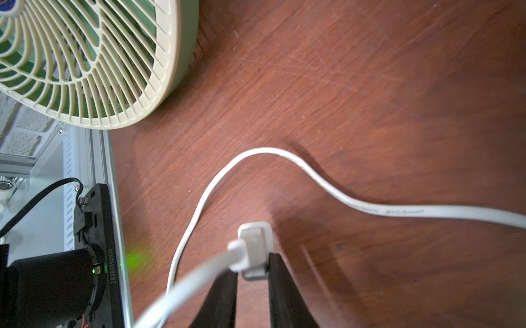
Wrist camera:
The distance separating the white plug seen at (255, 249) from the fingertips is 1.7 cm.
